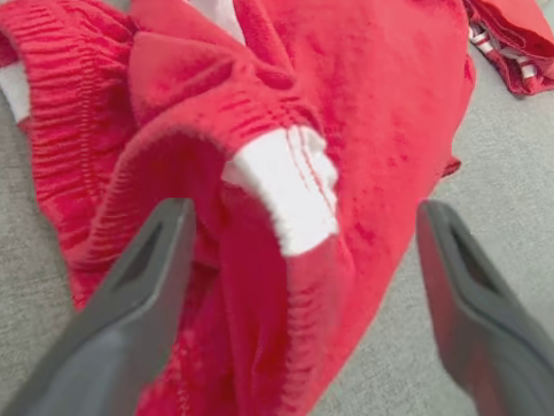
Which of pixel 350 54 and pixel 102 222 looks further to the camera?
pixel 350 54

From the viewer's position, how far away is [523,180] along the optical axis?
373 millimetres

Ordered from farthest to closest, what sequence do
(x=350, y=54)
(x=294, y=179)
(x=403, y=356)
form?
(x=403, y=356) > (x=350, y=54) > (x=294, y=179)

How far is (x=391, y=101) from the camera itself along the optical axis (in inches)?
6.89

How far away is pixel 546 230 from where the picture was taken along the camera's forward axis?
0.361m

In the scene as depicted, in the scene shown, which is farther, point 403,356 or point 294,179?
point 403,356

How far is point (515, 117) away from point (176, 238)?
38.5 cm

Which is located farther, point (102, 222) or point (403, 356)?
point (403, 356)

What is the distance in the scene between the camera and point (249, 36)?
16.5 centimetres

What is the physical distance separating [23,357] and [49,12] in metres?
0.090

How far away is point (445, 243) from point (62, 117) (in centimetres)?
10.6

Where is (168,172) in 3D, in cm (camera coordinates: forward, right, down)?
(12.4, -2.4, -0.8)

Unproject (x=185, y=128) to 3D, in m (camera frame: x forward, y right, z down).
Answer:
(0.111, -0.018, -0.016)

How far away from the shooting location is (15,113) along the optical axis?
0.538ft

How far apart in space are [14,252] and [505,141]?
329mm

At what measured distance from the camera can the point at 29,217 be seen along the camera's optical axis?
156 mm

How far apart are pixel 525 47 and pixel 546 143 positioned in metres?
0.076

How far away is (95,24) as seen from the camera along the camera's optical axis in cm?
15.8

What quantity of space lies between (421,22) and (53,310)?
0.539ft

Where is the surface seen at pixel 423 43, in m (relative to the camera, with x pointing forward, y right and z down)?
(0.205, 0.055, -0.062)

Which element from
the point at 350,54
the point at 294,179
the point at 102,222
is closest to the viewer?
the point at 294,179

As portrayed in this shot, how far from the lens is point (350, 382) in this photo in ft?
0.665

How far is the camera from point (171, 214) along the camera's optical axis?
9.9 centimetres
